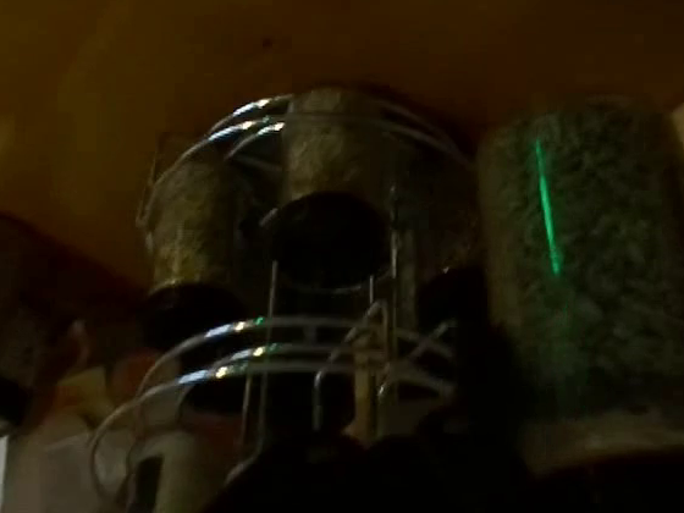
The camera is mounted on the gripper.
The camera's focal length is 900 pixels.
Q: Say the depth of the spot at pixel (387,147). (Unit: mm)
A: 394
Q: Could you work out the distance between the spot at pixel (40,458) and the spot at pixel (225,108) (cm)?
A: 22
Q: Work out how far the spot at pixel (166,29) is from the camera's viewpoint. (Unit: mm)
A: 409
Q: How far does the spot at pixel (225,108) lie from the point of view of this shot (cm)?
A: 44
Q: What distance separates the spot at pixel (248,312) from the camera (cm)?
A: 40
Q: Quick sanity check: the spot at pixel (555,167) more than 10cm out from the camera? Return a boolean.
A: True
